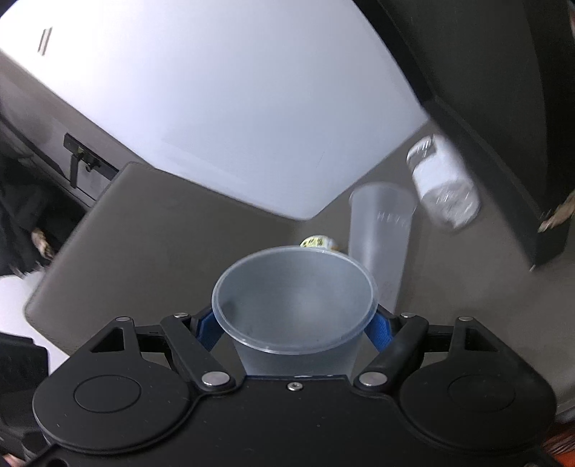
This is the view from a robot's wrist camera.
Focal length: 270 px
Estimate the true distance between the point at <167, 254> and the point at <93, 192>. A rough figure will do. The vector from the point at <167, 254> to the point at <93, 192> has a length of 43 centimetres.
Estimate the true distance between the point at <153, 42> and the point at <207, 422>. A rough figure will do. The vector from the point at <153, 42> to the point at <207, 422> has a length of 51 centimetres.
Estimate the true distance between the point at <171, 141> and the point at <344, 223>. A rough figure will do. The vector from the point at <171, 141> to the point at <344, 223> has a length of 37 centimetres.
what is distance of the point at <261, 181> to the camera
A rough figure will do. The distance between the lens and the point at <261, 181> is 53 centimetres.
